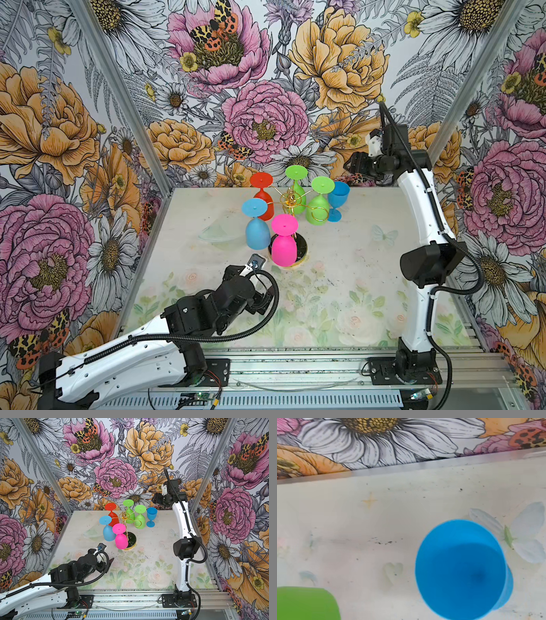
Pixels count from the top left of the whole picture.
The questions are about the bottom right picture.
Which one's nearer, the spot at x=281, y=479 or the spot at x=355, y=605?
[a] the spot at x=355, y=605 [b] the spot at x=281, y=479
a
How far away from the viewer does the spot at x=447, y=455 sit?
[a] 46.9 centimeters [b] 83.6 centimeters [c] 26.3 centimeters
a
i need the depth for the spot at x=331, y=576
[a] 48.7 centimeters [b] 90.9 centimeters
a
How far away does the spot at x=413, y=519 sit from the point where this was shot?
[a] 13.0 centimeters [b] 83.7 centimeters [c] 24.1 centimeters [d] 44.9 centimeters
d
